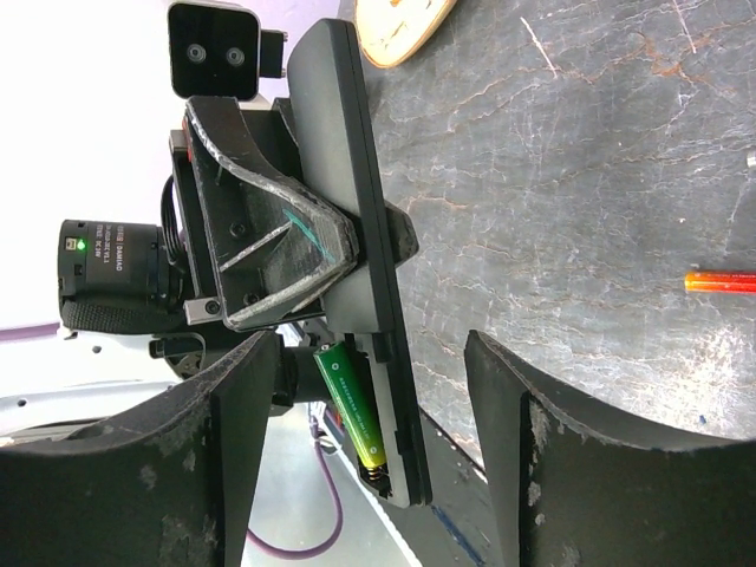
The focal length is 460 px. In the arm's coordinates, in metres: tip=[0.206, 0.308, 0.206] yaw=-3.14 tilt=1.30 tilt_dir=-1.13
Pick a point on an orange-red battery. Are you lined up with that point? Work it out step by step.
Orange-red battery: at (715, 282)
Where the gripper would land, going straight down: (368, 340)
Gap right in the picture ≈ 0.034 m
Gap up in the picture ≈ 0.032 m
Picture right, in the arm's axes = (cos(yaw), sin(yaw)) = (cos(-3.14), sin(-3.14)) = (-1.000, -0.002)
Picture up, in the arm's axes = (-sin(yaw), cos(yaw)) = (0.002, -1.000)
Move = gap right × picture right + gap up × picture up = 0.034 × (-1.000, -0.002) + 0.032 × (0.002, -1.000) = (-0.034, -0.032) m
Target = tip + move = (0.206, 0.308) + (-0.034, -0.032) = (0.172, 0.276) m
Distance to move = √((-0.034)² + (-0.032)²) = 0.047 m
Lined up (within 0.02 m)? 0.047 ≥ 0.02, so no
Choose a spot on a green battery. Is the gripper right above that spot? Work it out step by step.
Green battery: at (332, 359)
Where the gripper would land, going straight down: (368, 340)
Gap right in the picture ≈ -0.007 m
Gap up in the picture ≈ -0.005 m
Picture right, in the arm's axes = (cos(yaw), sin(yaw)) = (cos(-3.14), sin(-3.14)) = (-1.000, -0.002)
Picture up, in the arm's axes = (-sin(yaw), cos(yaw)) = (0.002, -1.000)
Move = gap right × picture right + gap up × picture up = -0.007 × (-1.000, -0.002) + (-0.005) × (0.002, -1.000) = (0.007, 0.005) m
Target = tip + move = (0.206, 0.308) + (0.007, 0.005) = (0.213, 0.313) m
Distance to move = √(0.007² + 0.005²) = 0.009 m
Lined up (within 0.02 m)? 0.009 < 0.02, so yes
